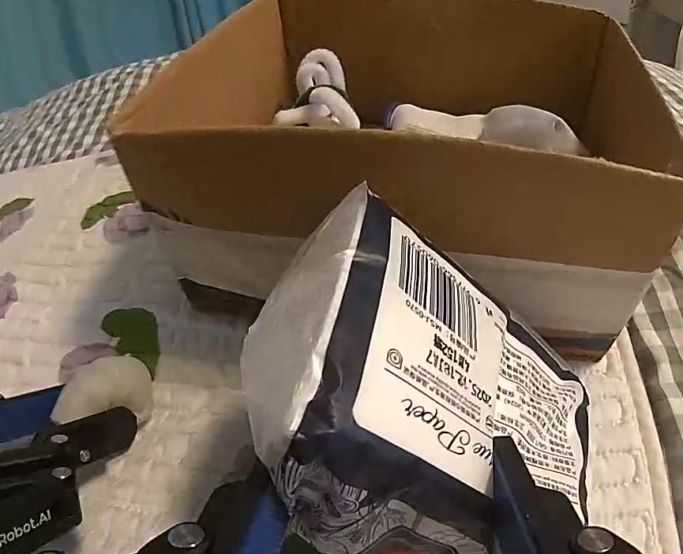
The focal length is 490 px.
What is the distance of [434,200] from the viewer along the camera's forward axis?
0.530 feet

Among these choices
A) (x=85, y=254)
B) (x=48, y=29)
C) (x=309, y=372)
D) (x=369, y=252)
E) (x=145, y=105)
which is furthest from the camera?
(x=48, y=29)

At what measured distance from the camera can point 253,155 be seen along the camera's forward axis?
16.5cm

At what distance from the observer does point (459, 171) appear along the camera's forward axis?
15.2cm

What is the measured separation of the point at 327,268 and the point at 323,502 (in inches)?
2.10

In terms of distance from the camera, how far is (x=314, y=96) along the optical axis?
26.9 centimetres

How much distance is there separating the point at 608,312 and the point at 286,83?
25.0 cm

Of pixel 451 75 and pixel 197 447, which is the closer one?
pixel 197 447

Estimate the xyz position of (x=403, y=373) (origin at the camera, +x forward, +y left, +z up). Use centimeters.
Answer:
(10.4, -1.3, -2.1)

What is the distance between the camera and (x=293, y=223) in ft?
0.599

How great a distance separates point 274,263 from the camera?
0.658 ft

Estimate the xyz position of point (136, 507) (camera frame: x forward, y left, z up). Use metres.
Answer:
(0.171, 0.086, -0.092)

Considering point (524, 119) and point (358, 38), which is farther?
point (358, 38)

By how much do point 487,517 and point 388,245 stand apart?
0.231 ft

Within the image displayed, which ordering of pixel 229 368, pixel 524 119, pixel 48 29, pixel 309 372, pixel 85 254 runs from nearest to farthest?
pixel 309 372 → pixel 229 368 → pixel 524 119 → pixel 85 254 → pixel 48 29

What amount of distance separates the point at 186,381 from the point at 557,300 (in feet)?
0.553

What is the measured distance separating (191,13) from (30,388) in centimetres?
209.6

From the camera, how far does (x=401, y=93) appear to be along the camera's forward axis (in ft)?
1.058

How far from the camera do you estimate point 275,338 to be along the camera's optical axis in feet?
0.359

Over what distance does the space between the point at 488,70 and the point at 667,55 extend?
176.3 cm

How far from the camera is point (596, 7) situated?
1.333m

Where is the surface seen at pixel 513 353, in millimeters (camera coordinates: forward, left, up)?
(135, -50, -22)

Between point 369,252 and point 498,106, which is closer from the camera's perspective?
point 369,252
